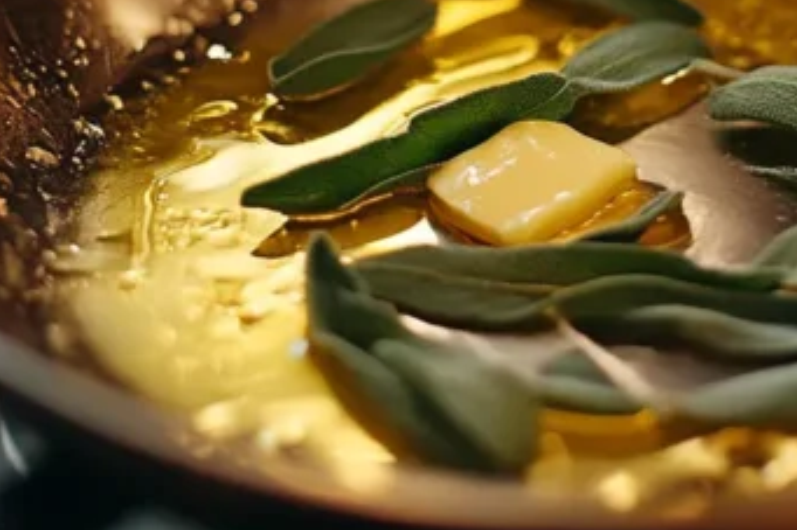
Q1. Give me the depth of the pan rim. Give it in centimetres. A rough figure will do. Leave out the unit.
A1. 46

Q2. How far back from the lens is the green herb leaf near (531,279) in centimetres? A rough figure will do. Leave out the unit.
A2. 57

Q3. Is pixel (1,110) nearer than 100 cm to the camera or not? Answer yes or no.
A3. yes

Q4. Say how much deeper pixel (508,22) sits than pixel (601,300). Give it in centimetres. A rough figure will do. Leave out the unit.
A4. 10

